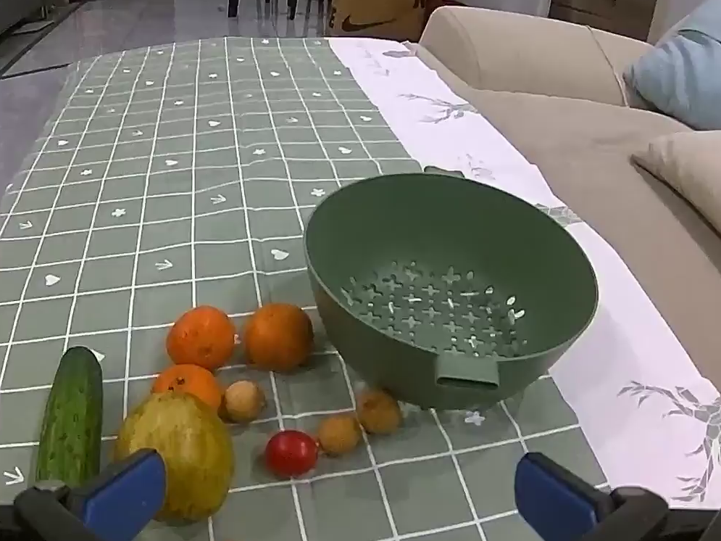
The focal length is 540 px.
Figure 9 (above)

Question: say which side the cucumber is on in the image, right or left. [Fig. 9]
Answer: left

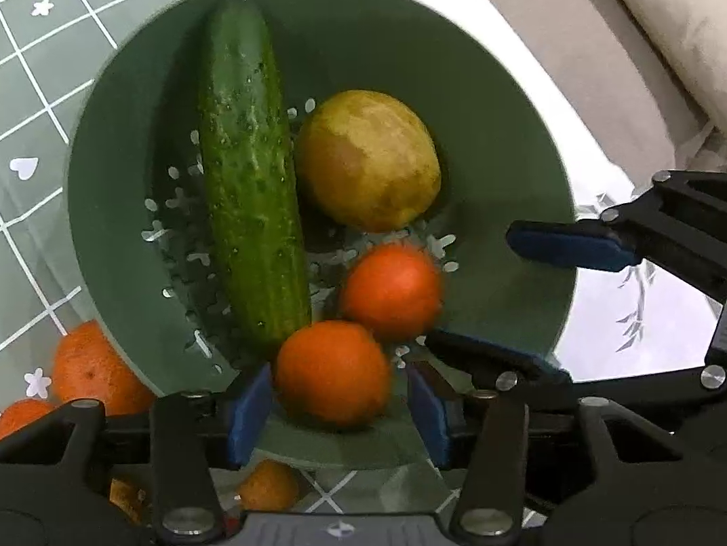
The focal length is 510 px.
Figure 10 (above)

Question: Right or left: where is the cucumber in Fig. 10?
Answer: left

